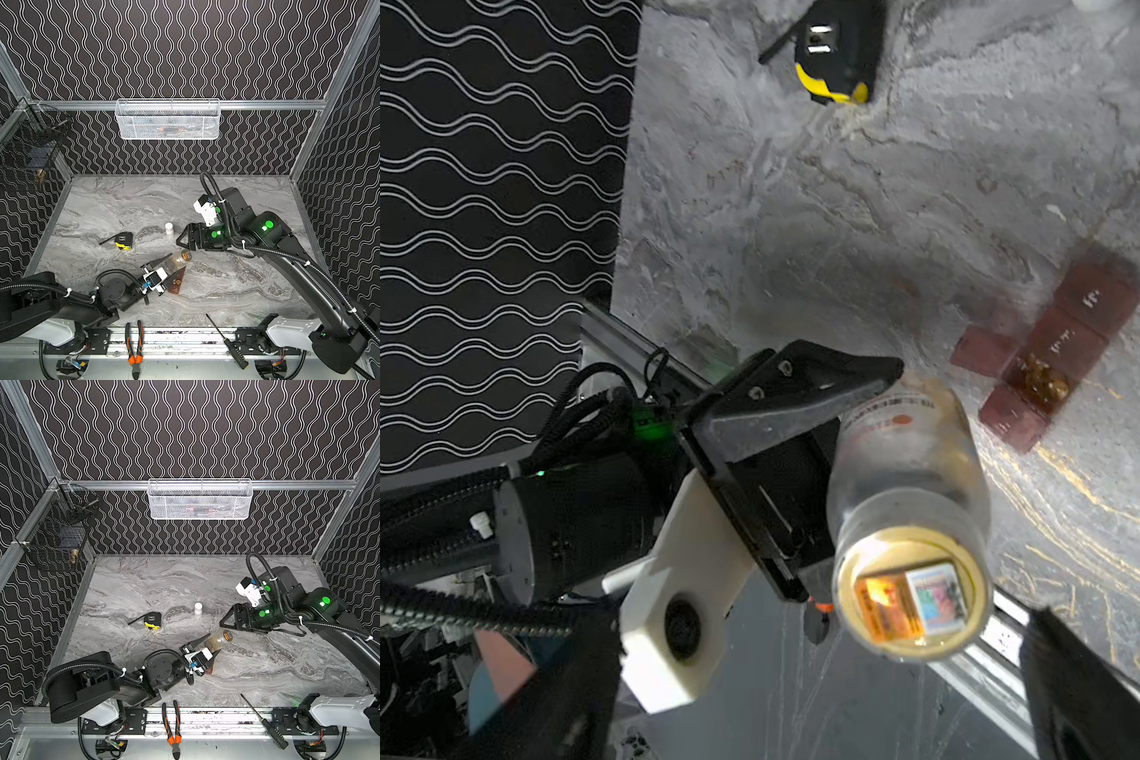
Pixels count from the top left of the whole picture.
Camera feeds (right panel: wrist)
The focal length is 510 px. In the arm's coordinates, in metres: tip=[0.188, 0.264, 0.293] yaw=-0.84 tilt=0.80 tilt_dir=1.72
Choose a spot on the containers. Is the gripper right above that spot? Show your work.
Containers: at (1058, 349)
Where the gripper would land: (914, 571)
Offset right in the image: about -0.032 m, after correcting for the viewing angle (in raw pixels, the point is right of the landing spot)
Offset up in the image: about 0.038 m
Image right, in the arm's axes = (cos(yaw), sin(yaw)) = (cos(-0.84), sin(-0.84)) = (0.667, -0.745)
Image up, in the arm's axes = (-sin(yaw), cos(yaw)) = (0.745, 0.667)
Move = offset right * image right + offset up * image up = -0.032 * (0.667, -0.745) + 0.038 * (0.745, 0.667) = (0.007, 0.049) m
New position = tip + move = (0.188, 0.264) + (0.007, 0.049) = (0.195, 0.313) m
Distance to move = sqrt(0.007^2 + 0.049^2) = 0.049 m
Lined up (within 0.02 m)? 0.049 >= 0.02, so no
